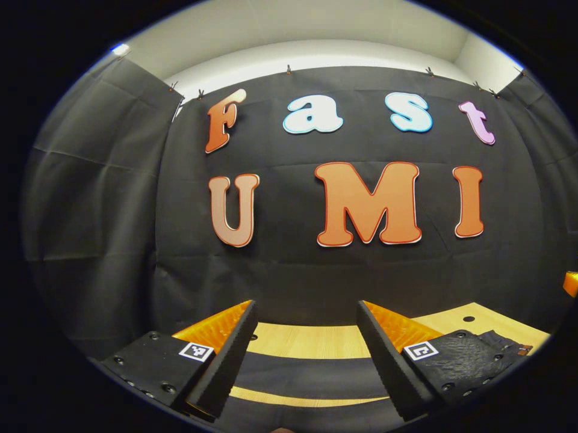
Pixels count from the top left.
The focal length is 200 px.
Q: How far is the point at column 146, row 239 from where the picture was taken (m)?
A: Its depth is about 0.739 meters.
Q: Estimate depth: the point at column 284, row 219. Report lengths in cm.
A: It's 73.1 centimeters away.
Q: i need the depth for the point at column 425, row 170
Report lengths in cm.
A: 57.1 centimeters.
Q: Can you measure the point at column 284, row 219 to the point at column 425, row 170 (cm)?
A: About 58.8 centimeters, straight-line.
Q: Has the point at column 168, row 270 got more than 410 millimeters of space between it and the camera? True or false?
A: true
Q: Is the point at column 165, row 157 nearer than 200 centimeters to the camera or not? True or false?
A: true
